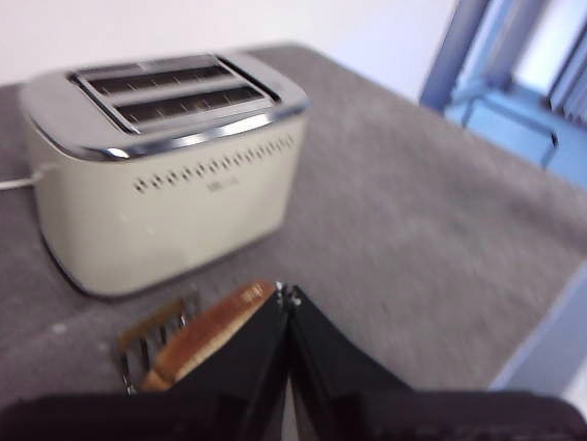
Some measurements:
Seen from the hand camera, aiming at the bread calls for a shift down.
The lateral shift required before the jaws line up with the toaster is 97mm to the left.
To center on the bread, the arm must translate left.
